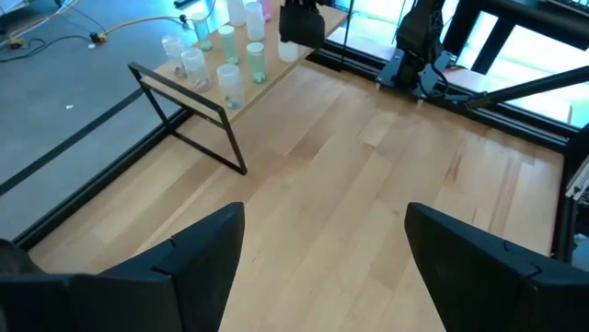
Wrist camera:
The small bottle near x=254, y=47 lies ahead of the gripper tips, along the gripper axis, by 39.8 centimetres.
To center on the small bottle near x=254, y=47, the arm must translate left.
